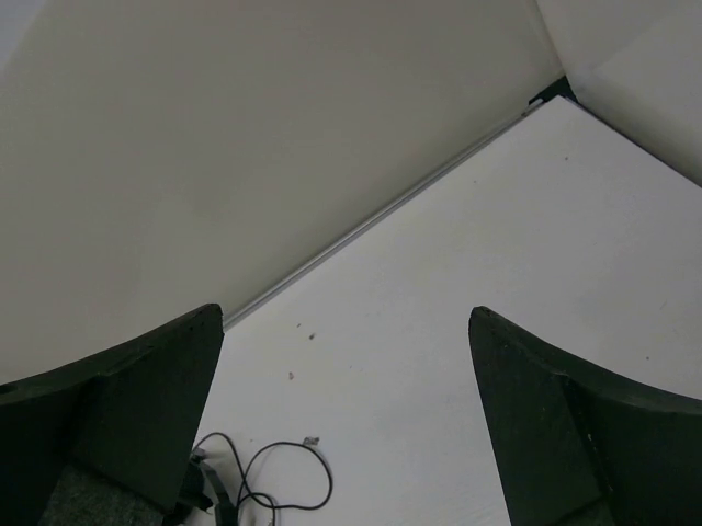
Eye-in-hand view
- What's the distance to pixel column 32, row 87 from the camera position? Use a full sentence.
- Pixel column 32, row 87 lies at roughly 542 mm from the camera.
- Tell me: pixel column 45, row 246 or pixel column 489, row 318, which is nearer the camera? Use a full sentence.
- Comparing how far pixel column 45, row 246 and pixel column 489, row 318 are from the camera, the nearer is pixel column 489, row 318.
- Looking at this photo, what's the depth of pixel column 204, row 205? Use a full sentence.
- In camera coordinates, pixel column 204, row 205 has a depth of 712 mm.
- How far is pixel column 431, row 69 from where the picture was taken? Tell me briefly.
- The scene depth at pixel column 431, row 69 is 634 mm.
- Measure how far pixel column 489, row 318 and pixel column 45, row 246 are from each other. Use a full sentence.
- The segment joining pixel column 489, row 318 and pixel column 45, row 246 has a length of 804 mm.
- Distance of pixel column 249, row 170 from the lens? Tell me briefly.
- The depth of pixel column 249, row 170 is 686 mm.
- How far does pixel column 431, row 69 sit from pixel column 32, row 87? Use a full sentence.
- The vector from pixel column 32, row 87 to pixel column 431, row 69 has a length of 535 mm.
